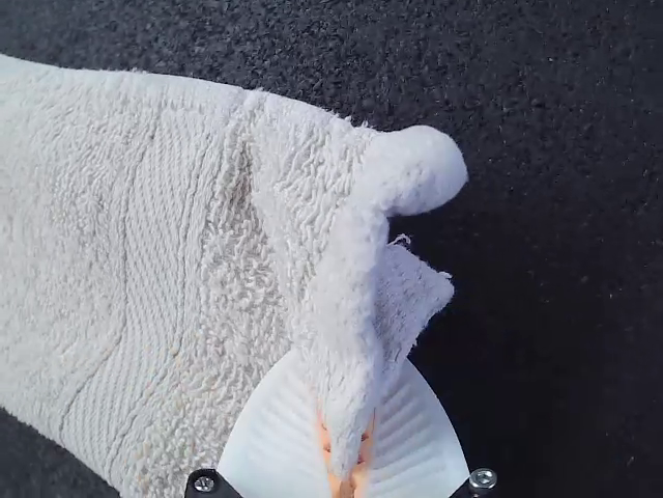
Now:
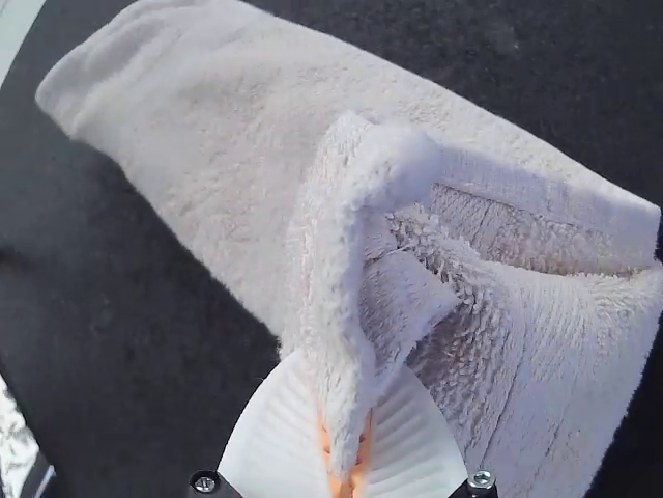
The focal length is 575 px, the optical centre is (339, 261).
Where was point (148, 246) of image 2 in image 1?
out of view
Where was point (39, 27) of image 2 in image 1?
out of view
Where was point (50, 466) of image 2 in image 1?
out of view
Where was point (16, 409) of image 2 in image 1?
out of view
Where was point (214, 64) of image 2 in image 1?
out of view
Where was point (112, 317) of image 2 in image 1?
out of view
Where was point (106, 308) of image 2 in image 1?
out of view
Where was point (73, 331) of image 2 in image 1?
out of view
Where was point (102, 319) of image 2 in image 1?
out of view
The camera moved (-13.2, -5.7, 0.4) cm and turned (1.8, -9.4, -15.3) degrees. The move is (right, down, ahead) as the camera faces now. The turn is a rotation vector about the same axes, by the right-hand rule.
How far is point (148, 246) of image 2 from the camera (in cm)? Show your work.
Same point in image 1: out of view, so can't triangulate
Estimated depth ≈ 26.9 cm
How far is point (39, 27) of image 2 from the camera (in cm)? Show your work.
Same point in image 1: out of view, so can't triangulate
Estimated depth ≈ 42.3 cm
